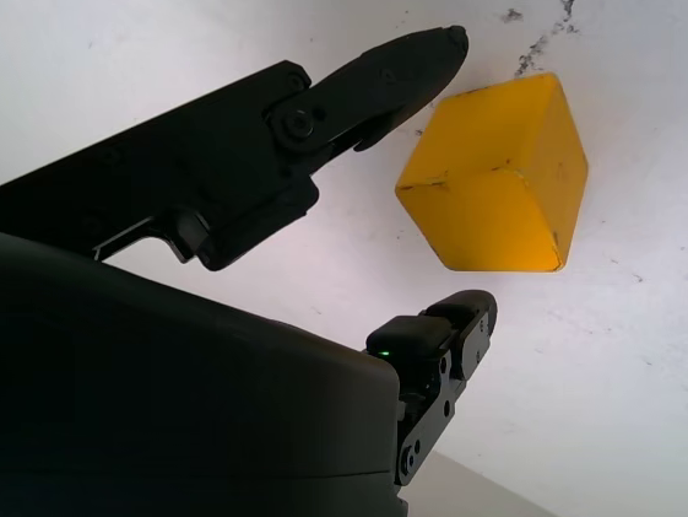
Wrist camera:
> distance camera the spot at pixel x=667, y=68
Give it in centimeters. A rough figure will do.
14 cm
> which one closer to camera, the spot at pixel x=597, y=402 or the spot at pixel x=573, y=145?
The spot at pixel x=573, y=145
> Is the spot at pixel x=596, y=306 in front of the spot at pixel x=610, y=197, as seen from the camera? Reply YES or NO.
NO
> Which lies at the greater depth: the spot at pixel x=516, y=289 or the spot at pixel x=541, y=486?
The spot at pixel x=541, y=486
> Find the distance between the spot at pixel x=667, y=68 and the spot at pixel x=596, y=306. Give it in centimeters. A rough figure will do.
14 cm
